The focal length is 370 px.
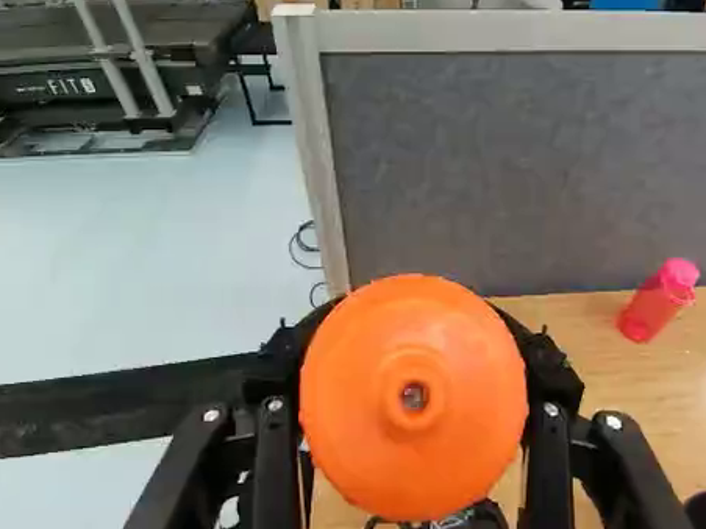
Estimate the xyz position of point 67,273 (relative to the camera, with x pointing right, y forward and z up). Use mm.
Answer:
(-1242, 1851, -35)

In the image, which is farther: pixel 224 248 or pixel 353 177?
pixel 224 248

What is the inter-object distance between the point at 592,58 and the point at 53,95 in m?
2.856

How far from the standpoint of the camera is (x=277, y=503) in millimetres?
101

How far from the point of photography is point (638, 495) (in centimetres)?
8.9

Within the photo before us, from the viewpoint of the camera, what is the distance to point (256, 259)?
1.801 meters

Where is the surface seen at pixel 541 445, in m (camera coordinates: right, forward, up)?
(0.056, 0.107, -0.054)

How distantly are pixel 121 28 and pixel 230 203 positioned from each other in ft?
4.156

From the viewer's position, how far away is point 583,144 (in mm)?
492

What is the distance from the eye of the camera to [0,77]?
7.441 feet

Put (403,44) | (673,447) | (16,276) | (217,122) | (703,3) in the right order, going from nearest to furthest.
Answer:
1. (403,44)
2. (673,447)
3. (16,276)
4. (217,122)
5. (703,3)

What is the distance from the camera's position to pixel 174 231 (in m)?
1.980

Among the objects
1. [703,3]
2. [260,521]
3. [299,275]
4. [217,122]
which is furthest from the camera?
[703,3]

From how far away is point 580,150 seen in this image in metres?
0.500

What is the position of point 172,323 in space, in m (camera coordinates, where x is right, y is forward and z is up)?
(-0.694, 1.601, -0.227)

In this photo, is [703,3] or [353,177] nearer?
[353,177]

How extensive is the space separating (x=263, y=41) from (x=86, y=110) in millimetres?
1110

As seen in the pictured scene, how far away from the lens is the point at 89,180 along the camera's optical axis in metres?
2.358

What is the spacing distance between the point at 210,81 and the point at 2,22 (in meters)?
1.591

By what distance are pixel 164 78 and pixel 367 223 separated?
2.148 metres

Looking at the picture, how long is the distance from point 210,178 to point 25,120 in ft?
3.957

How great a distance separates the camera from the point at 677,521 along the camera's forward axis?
0.082m

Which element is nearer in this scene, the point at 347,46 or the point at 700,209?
the point at 347,46
